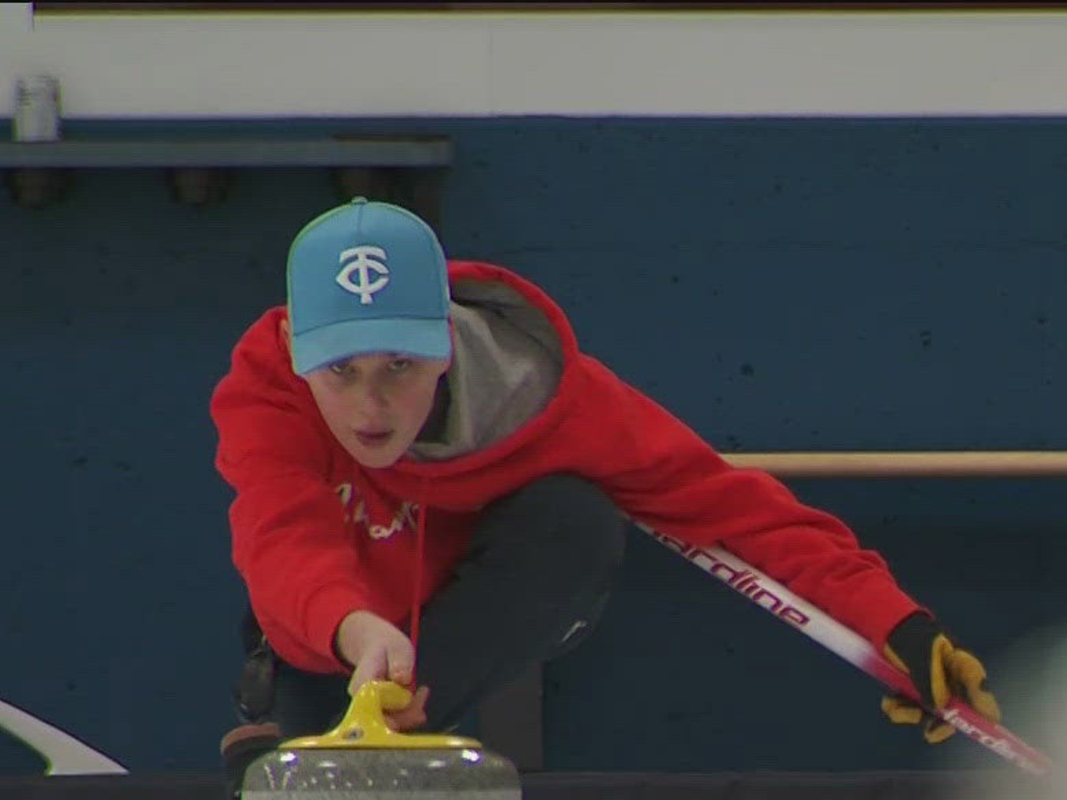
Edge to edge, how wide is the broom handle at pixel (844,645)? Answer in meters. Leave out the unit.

0.030

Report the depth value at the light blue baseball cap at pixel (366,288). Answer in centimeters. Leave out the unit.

415.0

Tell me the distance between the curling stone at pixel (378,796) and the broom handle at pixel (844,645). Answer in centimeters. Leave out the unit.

80.2

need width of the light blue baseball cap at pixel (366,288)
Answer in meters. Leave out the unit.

0.175

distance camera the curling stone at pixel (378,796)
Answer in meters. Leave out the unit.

3.880

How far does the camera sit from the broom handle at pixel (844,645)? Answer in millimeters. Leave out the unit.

4524

